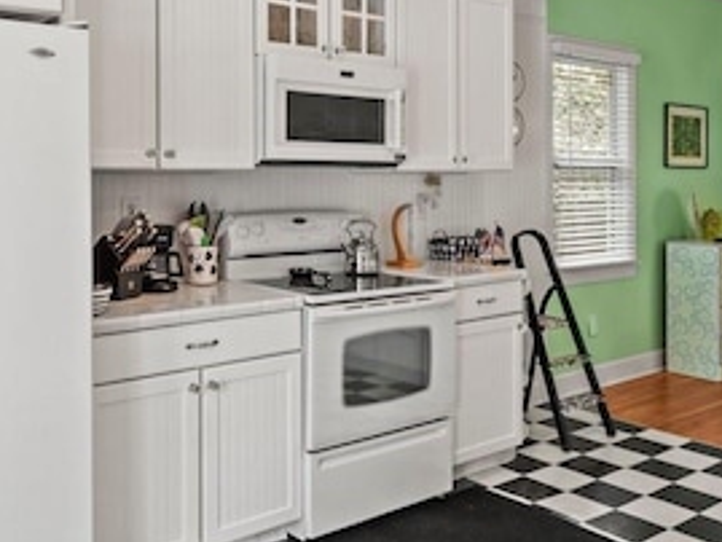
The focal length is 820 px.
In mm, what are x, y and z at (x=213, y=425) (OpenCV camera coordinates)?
(-518, 525, 2886)

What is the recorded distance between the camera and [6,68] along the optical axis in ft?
6.93

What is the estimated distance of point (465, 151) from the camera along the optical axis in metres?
4.07

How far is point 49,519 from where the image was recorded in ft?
7.57

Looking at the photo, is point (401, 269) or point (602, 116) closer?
point (401, 269)

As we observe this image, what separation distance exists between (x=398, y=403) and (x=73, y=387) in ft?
4.75

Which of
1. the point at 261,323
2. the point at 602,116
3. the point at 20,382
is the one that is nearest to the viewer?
the point at 20,382

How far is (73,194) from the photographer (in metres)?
2.27

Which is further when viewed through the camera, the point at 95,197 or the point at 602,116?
the point at 602,116

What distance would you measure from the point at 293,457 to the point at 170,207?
1.12 meters

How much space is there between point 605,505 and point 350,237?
5.14 ft

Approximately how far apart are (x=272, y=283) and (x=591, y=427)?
6.87 ft

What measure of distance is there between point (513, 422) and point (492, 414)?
0.52 ft

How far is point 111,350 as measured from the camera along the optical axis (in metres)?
2.60

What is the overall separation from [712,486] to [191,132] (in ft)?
8.92

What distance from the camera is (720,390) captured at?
17.5ft

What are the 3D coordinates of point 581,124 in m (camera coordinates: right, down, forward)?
(1.38, -0.94, 5.17)

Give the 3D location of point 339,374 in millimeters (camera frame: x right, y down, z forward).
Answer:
(-88, 380, 3154)

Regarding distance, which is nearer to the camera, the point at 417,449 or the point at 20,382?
the point at 20,382

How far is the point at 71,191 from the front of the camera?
7.44ft

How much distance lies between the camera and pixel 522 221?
4.86 m

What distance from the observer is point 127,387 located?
2.66 m

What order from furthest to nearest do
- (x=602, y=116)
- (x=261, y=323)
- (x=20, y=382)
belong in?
(x=602, y=116)
(x=261, y=323)
(x=20, y=382)
